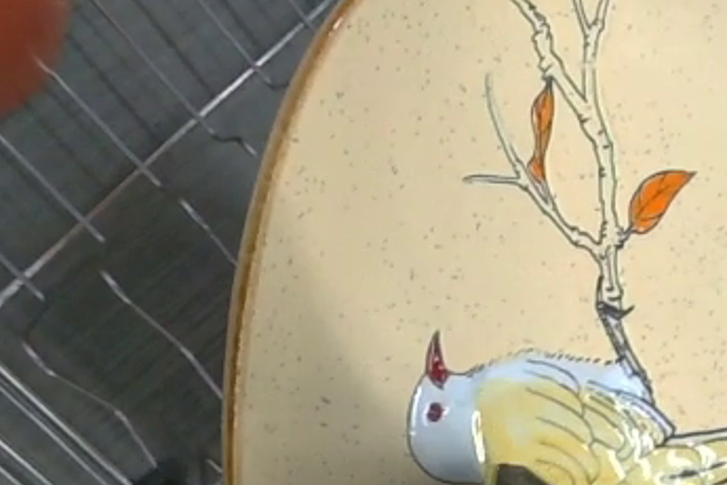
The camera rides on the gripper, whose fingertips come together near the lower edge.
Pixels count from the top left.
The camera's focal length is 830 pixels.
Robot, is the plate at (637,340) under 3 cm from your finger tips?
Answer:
No
